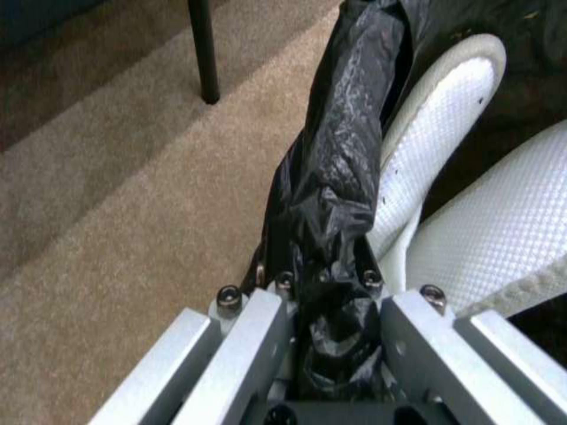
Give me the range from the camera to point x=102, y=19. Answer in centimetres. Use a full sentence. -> Point x=102, y=19 appears at a camera distance of 45.7 cm.
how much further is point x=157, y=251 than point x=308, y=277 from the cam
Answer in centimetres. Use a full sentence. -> The range offset of point x=157, y=251 beyond point x=308, y=277 is 25.1 cm.
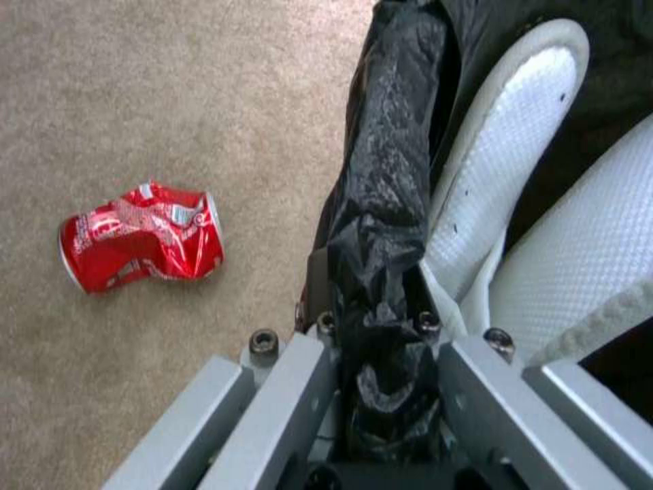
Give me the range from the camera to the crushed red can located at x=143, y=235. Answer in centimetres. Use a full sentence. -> The crushed red can located at x=143, y=235 appears at a camera distance of 29.0 cm.
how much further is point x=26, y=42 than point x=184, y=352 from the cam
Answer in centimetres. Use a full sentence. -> The range offset of point x=26, y=42 beyond point x=184, y=352 is 6.2 cm.
